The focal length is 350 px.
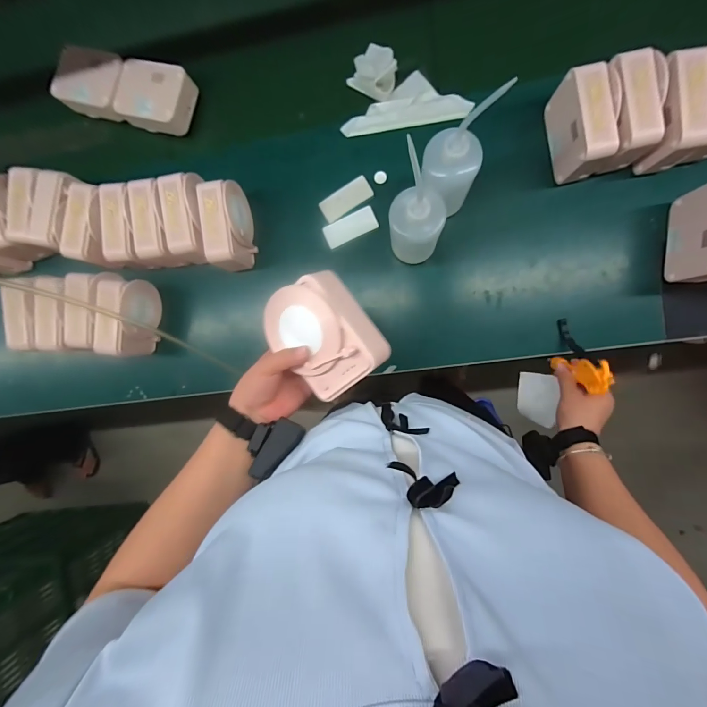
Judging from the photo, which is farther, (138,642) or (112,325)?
(112,325)

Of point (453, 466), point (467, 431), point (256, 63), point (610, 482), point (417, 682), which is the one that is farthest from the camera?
point (256, 63)

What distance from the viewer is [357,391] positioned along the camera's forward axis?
1.27 meters

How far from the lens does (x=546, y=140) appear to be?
22.38 inches

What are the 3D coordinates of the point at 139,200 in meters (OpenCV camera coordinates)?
(-0.335, -0.239, 0.554)

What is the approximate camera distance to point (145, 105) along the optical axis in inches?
23.57

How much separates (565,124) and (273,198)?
1.570 feet

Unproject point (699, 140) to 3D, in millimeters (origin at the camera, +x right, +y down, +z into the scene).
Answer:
(454, -279, 452)

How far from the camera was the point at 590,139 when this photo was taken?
0.47 metres

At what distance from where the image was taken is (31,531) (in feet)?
4.42

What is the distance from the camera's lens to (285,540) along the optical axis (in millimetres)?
210

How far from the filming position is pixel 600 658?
0.552 feet

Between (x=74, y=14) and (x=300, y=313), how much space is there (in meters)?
0.89

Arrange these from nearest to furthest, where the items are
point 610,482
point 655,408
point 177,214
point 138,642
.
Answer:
point 138,642 < point 610,482 < point 177,214 < point 655,408

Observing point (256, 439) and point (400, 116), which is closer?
point (256, 439)

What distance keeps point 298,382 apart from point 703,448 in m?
1.56

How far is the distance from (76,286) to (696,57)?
962mm

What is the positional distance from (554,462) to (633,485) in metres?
1.26

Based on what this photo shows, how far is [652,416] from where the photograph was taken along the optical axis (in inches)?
52.83

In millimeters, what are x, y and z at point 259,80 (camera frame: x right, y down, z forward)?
(-166, -481, 620)

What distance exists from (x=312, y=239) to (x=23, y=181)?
0.46m

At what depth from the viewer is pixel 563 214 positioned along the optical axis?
1.867ft

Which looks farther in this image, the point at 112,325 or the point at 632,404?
the point at 632,404
